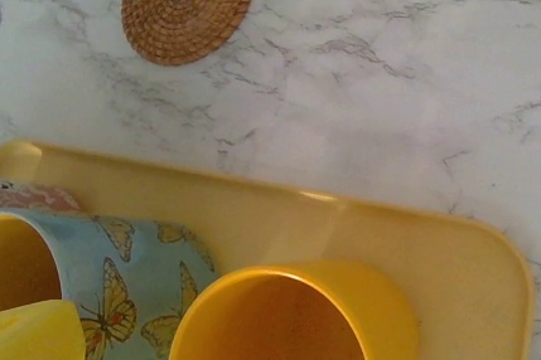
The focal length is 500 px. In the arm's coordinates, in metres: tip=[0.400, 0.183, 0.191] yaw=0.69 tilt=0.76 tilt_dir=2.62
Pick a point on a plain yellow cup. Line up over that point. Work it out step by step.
Plain yellow cup: at (286, 354)
Spot straight below the gripper: (438, 296)
Offset right in the picture ≈ -0.079 m
Offset up in the picture ≈ -0.030 m
Picture right, in the arm's axes = (cos(yaw), sin(yaw)) = (cos(0.69), sin(0.69)) = (0.771, 0.637)
Picture up, in the arm's axes = (-sin(yaw), cos(yaw)) = (-0.637, 0.771)
Move = offset right · picture right + offset up · picture up = -0.079 · (0.771, 0.637) + (-0.030) · (-0.637, 0.771) = (-0.042, -0.073) m
Goal = tip + move = (0.400, 0.183) + (-0.042, -0.073) = (0.358, 0.110) m
Distance to move = √((-0.042)² + (-0.073)²) = 0.084 m
Lined up already (within 0.02 m)? 0.084 ≥ 0.02, so no
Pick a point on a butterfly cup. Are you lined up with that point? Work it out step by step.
Butterfly cup: at (85, 272)
Spot straight below the gripper: (438, 296)
Offset right in the picture ≈ -0.127 m
Offset up in the picture ≈ 0.010 m
Picture right, in the arm's axes = (cos(yaw), sin(yaw)) = (cos(0.69), sin(0.69)) = (0.771, 0.637)
Picture up, in the arm's axes = (-sin(yaw), cos(yaw)) = (-0.637, 0.771)
Move = offset right · picture right + offset up · picture up = -0.127 · (0.771, 0.637) + 0.010 · (-0.637, 0.771) = (-0.104, -0.073) m
Goal = tip + move = (0.400, 0.183) + (-0.104, -0.073) = (0.296, 0.110) m
Distance to move = √((-0.104)² + (-0.073)²) = 0.127 m
Lined up (within 0.02 m)? 0.127 ≥ 0.02, so no
